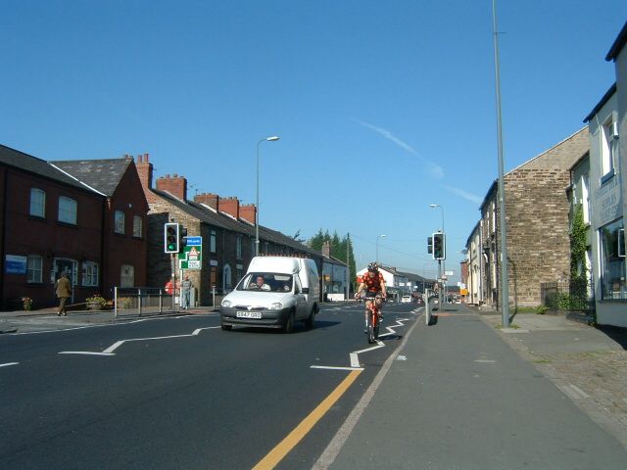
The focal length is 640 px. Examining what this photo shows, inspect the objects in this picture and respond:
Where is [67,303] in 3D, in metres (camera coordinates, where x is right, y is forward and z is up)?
(-12.01, 30.98, -3.32)

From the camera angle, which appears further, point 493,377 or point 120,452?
point 493,377

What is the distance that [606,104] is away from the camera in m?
15.1

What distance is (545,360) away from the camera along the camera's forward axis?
1112cm

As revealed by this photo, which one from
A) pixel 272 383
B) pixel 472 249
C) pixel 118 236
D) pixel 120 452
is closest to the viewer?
pixel 120 452

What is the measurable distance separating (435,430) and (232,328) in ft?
36.5

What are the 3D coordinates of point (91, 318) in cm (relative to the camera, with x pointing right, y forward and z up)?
(-750, 2147, -283)

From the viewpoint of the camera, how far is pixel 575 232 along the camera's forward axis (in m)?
22.3

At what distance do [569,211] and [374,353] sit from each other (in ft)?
56.6

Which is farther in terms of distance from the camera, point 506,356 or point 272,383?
point 506,356

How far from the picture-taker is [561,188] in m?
29.1

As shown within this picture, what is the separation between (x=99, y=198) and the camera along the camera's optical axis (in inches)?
1371

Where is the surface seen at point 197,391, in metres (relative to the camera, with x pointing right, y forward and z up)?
(-1.46, 8.00, -1.97)

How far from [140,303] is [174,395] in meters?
17.8

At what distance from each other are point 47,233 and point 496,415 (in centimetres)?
2750

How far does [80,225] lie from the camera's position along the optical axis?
108 ft

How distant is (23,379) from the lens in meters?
8.40

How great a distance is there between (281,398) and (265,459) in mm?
2563

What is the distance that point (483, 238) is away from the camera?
41.4 m

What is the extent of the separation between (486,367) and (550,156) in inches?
837

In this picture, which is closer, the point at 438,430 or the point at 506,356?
the point at 438,430

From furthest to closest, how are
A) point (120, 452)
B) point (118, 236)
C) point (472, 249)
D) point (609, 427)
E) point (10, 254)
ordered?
point (472, 249) → point (118, 236) → point (10, 254) → point (609, 427) → point (120, 452)

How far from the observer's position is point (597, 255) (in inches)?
646
